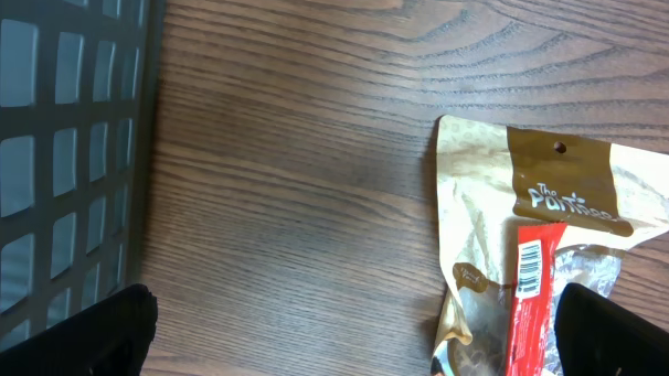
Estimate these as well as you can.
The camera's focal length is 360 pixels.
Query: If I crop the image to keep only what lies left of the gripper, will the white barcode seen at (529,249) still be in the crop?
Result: No.
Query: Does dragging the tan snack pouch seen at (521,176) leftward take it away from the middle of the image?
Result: No.
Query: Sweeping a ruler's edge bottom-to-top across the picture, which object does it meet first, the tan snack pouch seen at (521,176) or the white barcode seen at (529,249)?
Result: The white barcode.
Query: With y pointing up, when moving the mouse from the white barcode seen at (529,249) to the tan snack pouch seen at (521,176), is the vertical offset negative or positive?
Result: Positive.
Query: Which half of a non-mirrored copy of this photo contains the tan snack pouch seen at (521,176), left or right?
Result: Right.
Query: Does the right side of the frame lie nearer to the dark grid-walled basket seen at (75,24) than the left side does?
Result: No.
